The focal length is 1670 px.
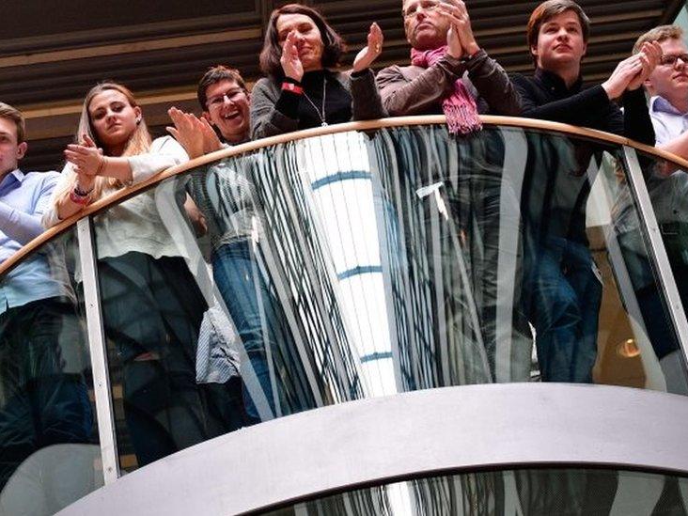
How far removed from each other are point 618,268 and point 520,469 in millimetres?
969

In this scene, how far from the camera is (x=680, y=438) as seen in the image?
18.1ft

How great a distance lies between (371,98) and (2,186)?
1792mm

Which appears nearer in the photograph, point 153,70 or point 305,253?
point 305,253

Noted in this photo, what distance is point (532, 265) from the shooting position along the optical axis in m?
5.78

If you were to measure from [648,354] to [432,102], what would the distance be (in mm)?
1261

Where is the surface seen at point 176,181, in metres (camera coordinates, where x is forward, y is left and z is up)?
(6.01, 0.60, 0.27)

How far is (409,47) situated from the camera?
11493 millimetres

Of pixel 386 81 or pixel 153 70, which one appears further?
pixel 153 70

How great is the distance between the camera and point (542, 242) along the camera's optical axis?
5.83m

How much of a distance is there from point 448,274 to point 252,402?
0.80 m

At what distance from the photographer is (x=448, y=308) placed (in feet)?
18.5

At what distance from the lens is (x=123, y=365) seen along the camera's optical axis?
5781 millimetres

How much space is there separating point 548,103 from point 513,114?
0.18 m

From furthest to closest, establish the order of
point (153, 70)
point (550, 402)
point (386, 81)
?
point (153, 70) > point (386, 81) > point (550, 402)

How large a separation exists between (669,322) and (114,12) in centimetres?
623

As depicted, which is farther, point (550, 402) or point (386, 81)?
point (386, 81)

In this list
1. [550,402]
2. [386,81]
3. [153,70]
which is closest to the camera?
[550,402]

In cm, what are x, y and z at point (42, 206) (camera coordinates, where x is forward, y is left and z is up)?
(676, 121, 21)

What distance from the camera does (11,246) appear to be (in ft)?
22.4

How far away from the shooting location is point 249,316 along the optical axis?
5.70 metres

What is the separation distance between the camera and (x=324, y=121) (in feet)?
20.7

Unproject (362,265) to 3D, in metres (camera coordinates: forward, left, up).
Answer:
(5.75, -0.06, -0.03)
